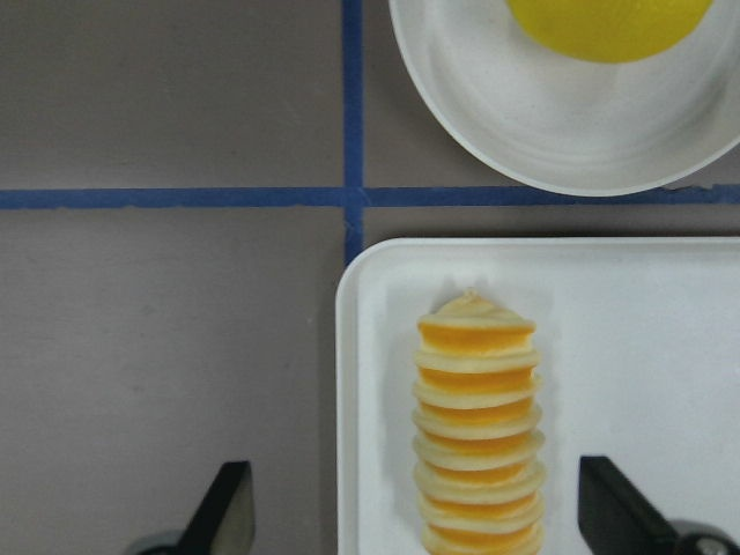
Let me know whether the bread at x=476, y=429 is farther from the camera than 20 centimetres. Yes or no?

yes

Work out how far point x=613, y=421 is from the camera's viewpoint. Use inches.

I'd say 11.8 inches.

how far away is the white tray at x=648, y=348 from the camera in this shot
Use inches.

About 11.5 inches from the camera.

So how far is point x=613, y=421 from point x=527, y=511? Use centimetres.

About 7.4 centimetres apart.

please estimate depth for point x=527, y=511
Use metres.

It's about 0.268 metres away.

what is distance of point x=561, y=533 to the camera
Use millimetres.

That's 313 millimetres.

